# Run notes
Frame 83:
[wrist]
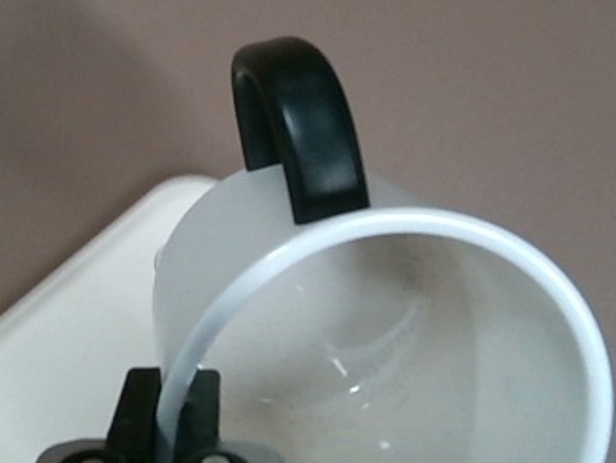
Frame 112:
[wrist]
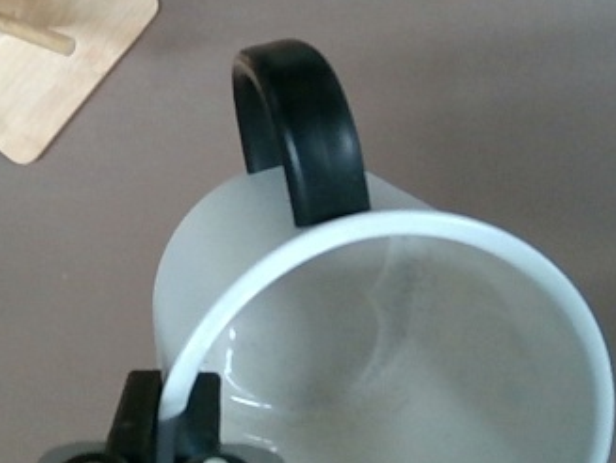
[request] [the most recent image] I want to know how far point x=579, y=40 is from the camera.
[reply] 0.537 m
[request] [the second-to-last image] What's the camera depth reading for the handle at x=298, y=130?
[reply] 0.141 m
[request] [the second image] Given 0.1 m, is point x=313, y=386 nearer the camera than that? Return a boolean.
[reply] false
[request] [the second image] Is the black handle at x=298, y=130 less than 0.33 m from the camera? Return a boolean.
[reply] true
